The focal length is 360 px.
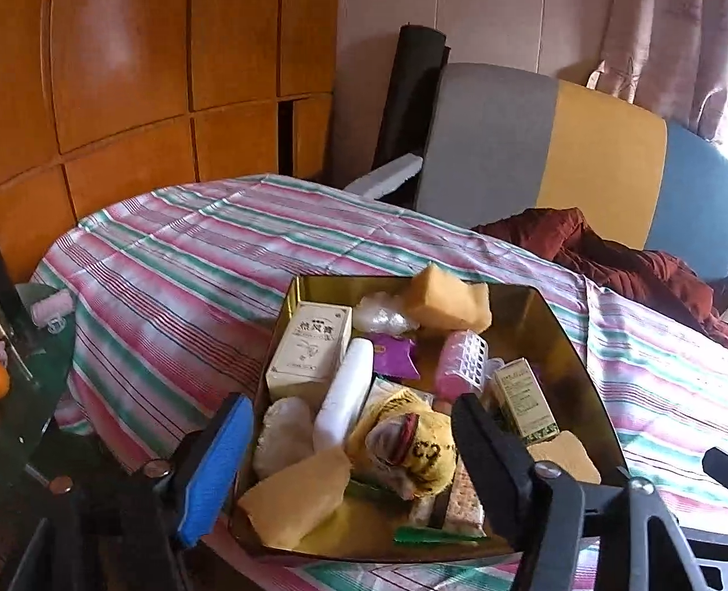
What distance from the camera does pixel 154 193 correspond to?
69.8 centimetres

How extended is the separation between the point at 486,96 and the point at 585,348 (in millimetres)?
877

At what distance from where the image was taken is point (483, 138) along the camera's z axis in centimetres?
96.4

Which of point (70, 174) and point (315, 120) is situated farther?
point (315, 120)

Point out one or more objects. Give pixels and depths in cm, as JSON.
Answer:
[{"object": "yellow rolled sock", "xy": [417, 447], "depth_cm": 19.3}, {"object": "gold metal tin", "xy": [550, 314], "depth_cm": 33.8}, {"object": "green box", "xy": [524, 407], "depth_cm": 25.1}, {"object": "white box", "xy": [310, 346], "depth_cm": 28.3}]

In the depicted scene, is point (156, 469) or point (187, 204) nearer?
point (156, 469)

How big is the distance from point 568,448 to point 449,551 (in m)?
0.116

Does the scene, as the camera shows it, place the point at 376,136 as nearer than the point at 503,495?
No

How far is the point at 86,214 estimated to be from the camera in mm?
606

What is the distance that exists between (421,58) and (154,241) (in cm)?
103.7

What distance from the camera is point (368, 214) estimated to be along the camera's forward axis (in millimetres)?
631

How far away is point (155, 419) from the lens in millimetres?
262

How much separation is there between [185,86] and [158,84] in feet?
0.282

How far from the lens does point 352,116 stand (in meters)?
1.357

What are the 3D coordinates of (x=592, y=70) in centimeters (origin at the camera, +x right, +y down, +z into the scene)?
(80.7, -78.6, 86.5)

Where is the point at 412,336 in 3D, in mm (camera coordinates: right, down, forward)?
(52, 43, 379)

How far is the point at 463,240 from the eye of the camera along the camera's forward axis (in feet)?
1.852

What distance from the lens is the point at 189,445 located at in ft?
0.263
